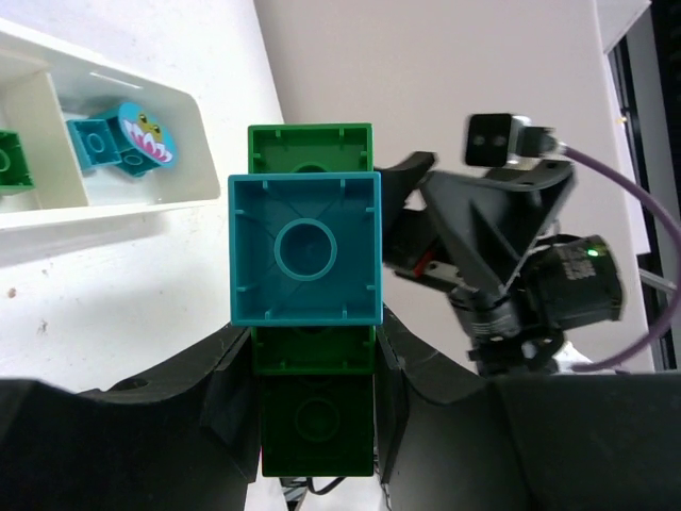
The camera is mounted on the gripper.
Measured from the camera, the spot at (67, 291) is 27 centimeters away.
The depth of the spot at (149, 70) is 40 centimeters.
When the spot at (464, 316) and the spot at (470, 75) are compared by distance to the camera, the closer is the spot at (464, 316).
